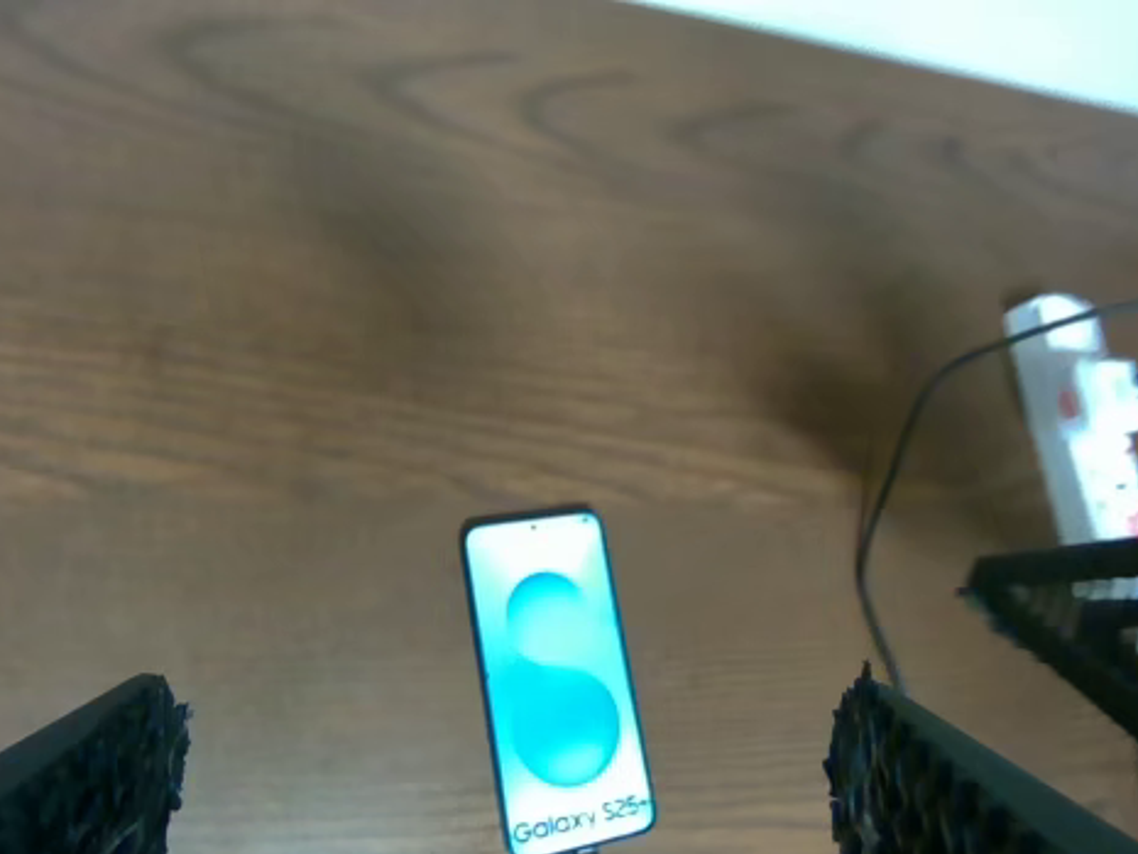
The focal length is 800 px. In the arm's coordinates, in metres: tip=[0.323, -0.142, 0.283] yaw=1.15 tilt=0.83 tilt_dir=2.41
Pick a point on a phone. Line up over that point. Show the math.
Phone: at (566, 737)
Where the gripper would land: (306, 711)
Error right in the image ~ 0.121 m
Error up in the image ~ -0.011 m
Image right, in the arm's axes = (cos(yaw), sin(yaw)) = (cos(1.15), sin(1.15)) = (0.408, 0.913)
Image up, in the arm's axes = (-sin(yaw), cos(yaw)) = (-0.913, 0.408)
Move = error right * image right + error up * image up = 0.121 * (0.408, 0.913) + (-0.011) * (-0.913, 0.408) = (0.059, 0.106) m
Target = tip + move = (0.323, -0.142) + (0.059, 0.106) = (0.382, -0.036) m
Distance to move = sqrt(0.059**2 + 0.106**2) = 0.121 m
Lined up before the move (within 0.02 m)? 0.121 >= 0.02, so no
